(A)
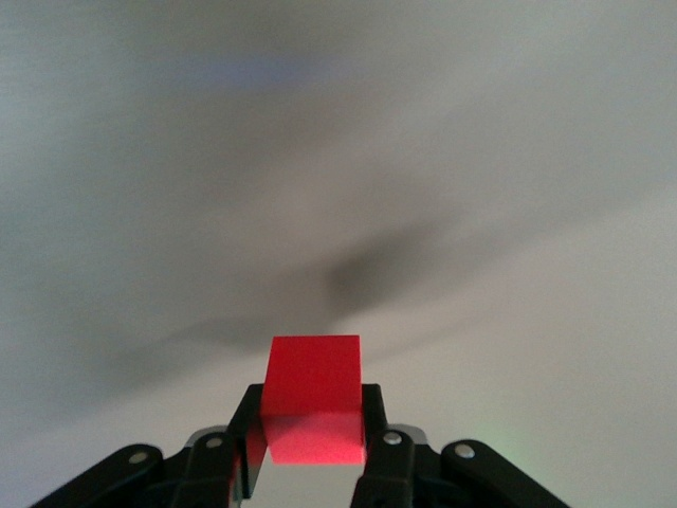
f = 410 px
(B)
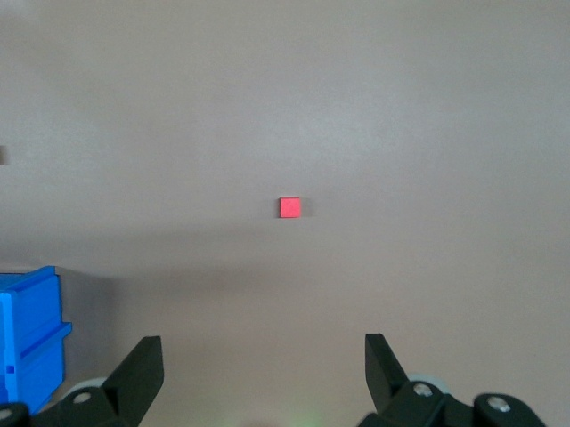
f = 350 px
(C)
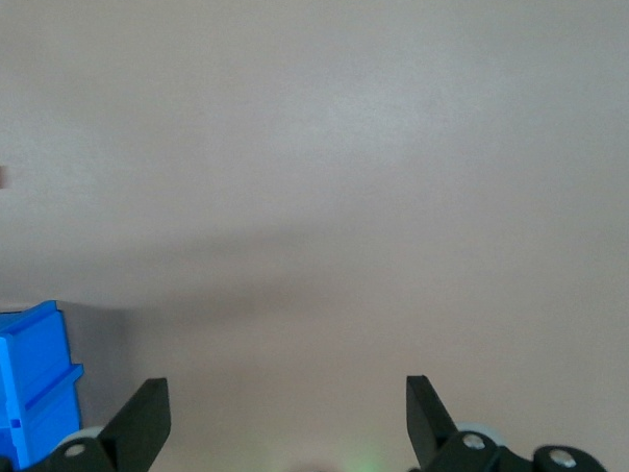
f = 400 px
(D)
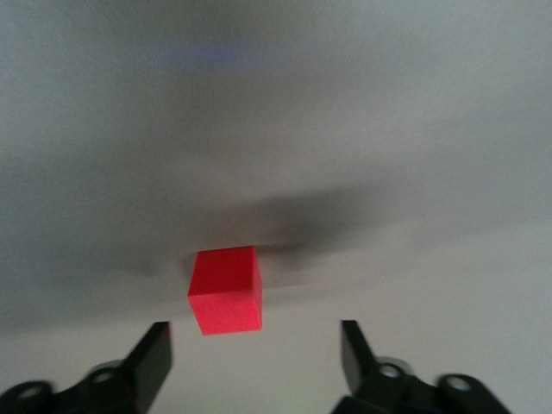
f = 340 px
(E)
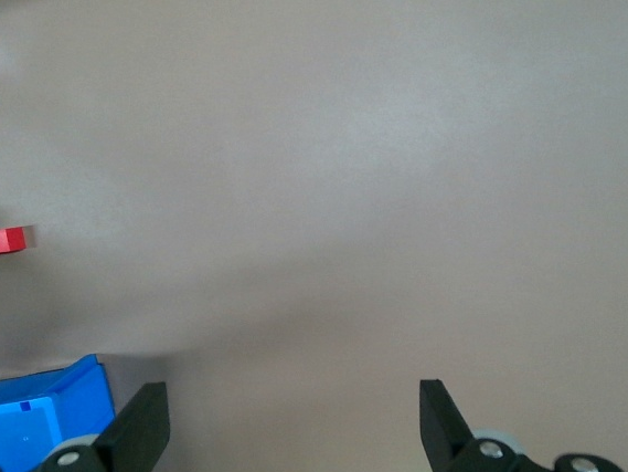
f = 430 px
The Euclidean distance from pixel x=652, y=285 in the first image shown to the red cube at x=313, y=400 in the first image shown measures 194 mm.
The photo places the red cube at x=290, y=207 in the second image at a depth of 641 mm.
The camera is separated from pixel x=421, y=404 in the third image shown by 126 mm.
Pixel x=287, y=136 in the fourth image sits 164 mm from the camera.
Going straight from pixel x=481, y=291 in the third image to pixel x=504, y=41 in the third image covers 390 mm.
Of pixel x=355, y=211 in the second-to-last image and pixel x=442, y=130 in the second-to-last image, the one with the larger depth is pixel x=355, y=211 in the second-to-last image.
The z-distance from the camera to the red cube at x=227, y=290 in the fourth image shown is 182 mm.
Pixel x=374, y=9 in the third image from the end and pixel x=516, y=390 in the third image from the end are 668 mm apart.
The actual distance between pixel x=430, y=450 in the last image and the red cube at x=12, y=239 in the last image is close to 746 mm.
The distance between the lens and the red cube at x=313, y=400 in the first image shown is 139 mm.
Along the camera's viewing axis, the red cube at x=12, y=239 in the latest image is 674 mm out.
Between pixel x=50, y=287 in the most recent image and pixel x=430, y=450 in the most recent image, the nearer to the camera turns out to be pixel x=430, y=450 in the most recent image.
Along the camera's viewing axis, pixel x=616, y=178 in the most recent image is 618 mm out.
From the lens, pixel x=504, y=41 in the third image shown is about 598 mm away.
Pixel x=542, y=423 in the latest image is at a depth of 674 mm.
